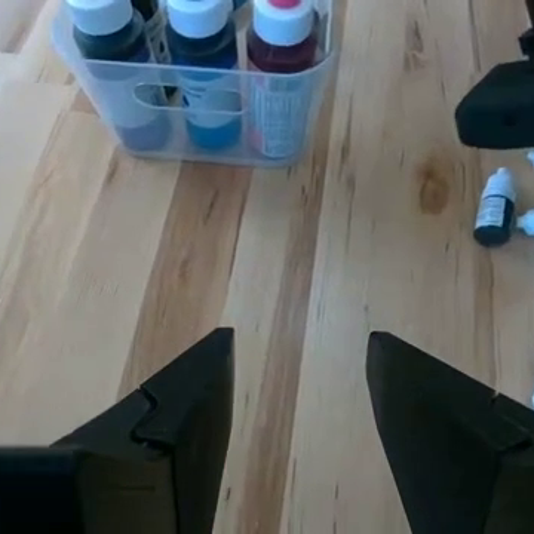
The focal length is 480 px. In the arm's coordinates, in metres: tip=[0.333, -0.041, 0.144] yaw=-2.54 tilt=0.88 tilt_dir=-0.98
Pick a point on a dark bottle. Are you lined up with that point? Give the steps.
Dark bottle: pixel (497, 199)
Spot straight below the gripper: (284, 455)
Gap right in the picture ≈ 0.119 m
Gap up in the picture ≈ 0.128 m
Picture right, in the arm's axes = (cos(yaw), sin(yaw)) = (cos(-2.54), sin(-2.54)) = (-0.824, -0.566)
Picture up, in the arm's axes = (-sin(yaw), cos(yaw)) = (0.566, -0.824)
Move = gap right × picture right + gap up × picture up = 0.119 × (-0.824, -0.566) + 0.128 × (0.566, -0.824) = (-0.026, -0.173) m
Goal = tip + move = (0.333, -0.041) + (-0.026, -0.173) = (0.307, -0.214) m
Length of the move = √((-0.026)² + (-0.173)²) = 0.175 m
Lined up (within 0.02 m)? 0.175 ≥ 0.02, so no
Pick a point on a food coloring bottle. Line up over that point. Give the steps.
Food coloring bottle: pixel (200, 31)
Spot straight below the gripper: (284, 455)
Gap right in the picture ≈ -0.039 m
Gap up in the picture ≈ 0.164 m
Picture right, in the arm's axes = (cos(yaw), sin(yaw)) = (cos(-2.54), sin(-2.54)) = (-0.824, -0.566)
Picture up, in the arm's axes = (-sin(yaw), cos(yaw)) = (0.566, -0.824)
Move = gap right × picture right + gap up × picture up = -0.039 × (-0.824, -0.566) + 0.164 × (0.566, -0.824) = (0.125, -0.113) m
Goal = tip + move = (0.333, -0.041) + (0.125, -0.113) = (0.458, -0.154) m
Length of the move = √(0.125² + (-0.113)²) = 0.169 m
Lined up to begin with (within 0.02 m)? 0.169 ≥ 0.02, so no
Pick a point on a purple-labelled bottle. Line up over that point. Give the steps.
Purple-labelled bottle: pixel (284, 37)
Spot straight below the gripper: (284, 455)
Gap right in the picture ≈ -0.002 m
Gap up in the picture ≈ 0.161 m
Picture right, in the arm's axes = (cos(yaw), sin(yaw)) = (cos(-2.54), sin(-2.54)) = (-0.824, -0.566)
Picture up, in the arm's axes = (-sin(yaw), cos(yaw)) = (0.566, -0.824)
Move = gap right × picture right + gap up × picture up = -0.002 × (-0.824, -0.566) + 0.161 × (0.566, -0.824) = (0.093, -0.132) m
Goal = tip + move = (0.333, -0.041) + (0.093, -0.132) = (0.426, -0.173) m
Length of the move = √(0.093² + (-0.132)²) = 0.161 m
Lined up to begin with (within 0.02 m)? 0.161 ≥ 0.02, so no
